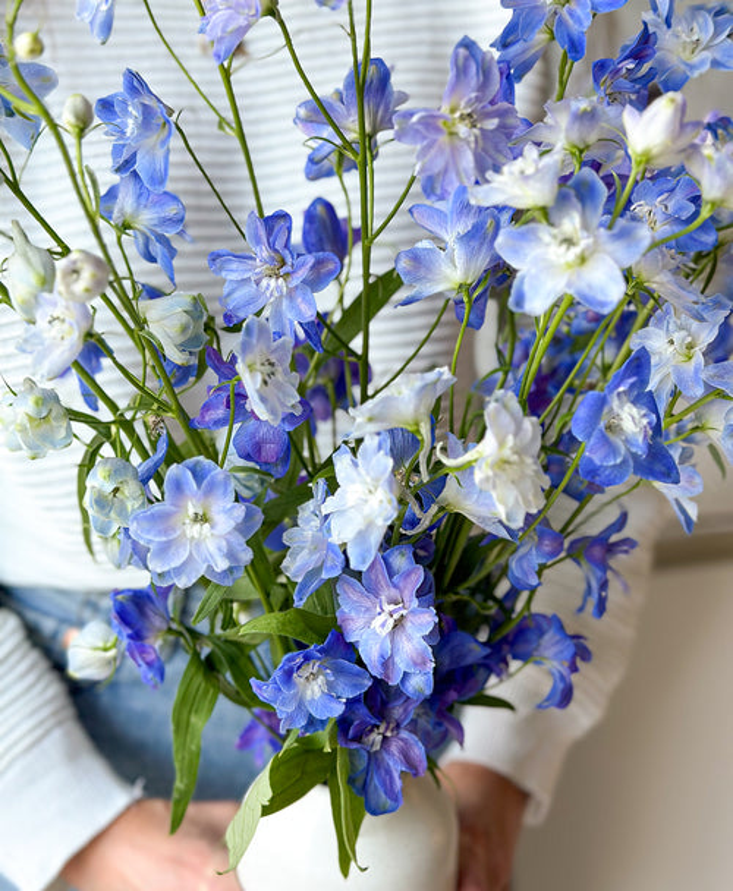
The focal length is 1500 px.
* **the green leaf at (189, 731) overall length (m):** 0.089
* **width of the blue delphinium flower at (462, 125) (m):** 0.047
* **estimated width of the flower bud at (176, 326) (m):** 0.024
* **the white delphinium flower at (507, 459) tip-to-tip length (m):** 0.053
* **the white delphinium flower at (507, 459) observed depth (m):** 0.575
